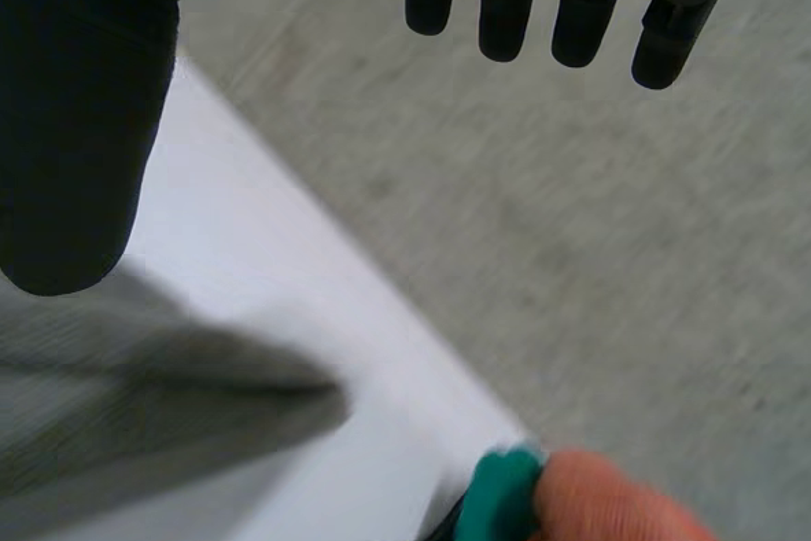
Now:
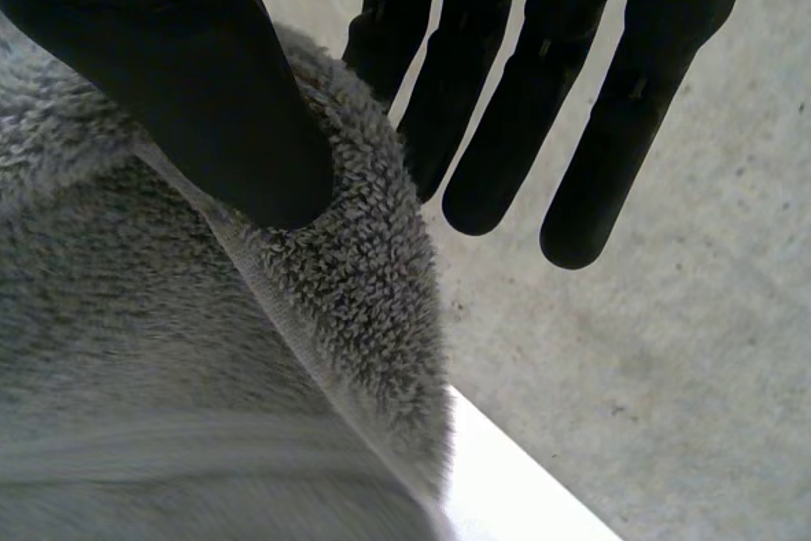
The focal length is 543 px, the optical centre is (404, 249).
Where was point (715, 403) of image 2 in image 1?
[620, 302]
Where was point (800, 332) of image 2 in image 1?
[712, 242]
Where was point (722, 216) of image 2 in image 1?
[662, 116]
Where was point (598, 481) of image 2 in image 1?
[499, 366]
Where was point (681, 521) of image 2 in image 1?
[569, 408]
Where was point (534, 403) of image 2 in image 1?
[448, 287]
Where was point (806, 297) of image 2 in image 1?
[724, 207]
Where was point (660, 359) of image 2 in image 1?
[576, 255]
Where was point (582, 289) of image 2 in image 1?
[512, 176]
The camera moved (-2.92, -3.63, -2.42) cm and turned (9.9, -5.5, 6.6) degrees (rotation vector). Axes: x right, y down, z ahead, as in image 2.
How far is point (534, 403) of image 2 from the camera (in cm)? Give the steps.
In image 1: (448, 287)
Lens distortion: small
Without the rotation = (448, 287) rotated by (-9.9, 5.5, -6.6) degrees = (513, 376)
Parallax in y = 376 - 403 = -27 px
Pixels from centre = 376 - 249 = 127 px
Depth = (focal length * move down - pixels from centre * move ahead) / parallax = (543 * (-3.63) - 127 * (-2.42)) / (-27) = (-1971.09 - (-307.34)) / (-27) = -1663.75 / (-27) = 61.6 cm
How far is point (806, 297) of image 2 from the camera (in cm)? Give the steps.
In image 1: (724, 207)
Lens distortion: small
Without the rotation = (724, 207) rotated by (-9.9, 5.5, -6.6) degrees = (795, 259)
Parallax in y = 259 - 297 = -38 px
Pixels from centre = 259 - 249 = 10 px
Depth = (focal length * move down - pixels from centre * move ahead) / parallax = (543 * (-3.63) - 10 * (-2.42)) / (-38) = (-1971.09 - (-24.2)) / (-38) = -1946.89 / (-38) = 51.2 cm
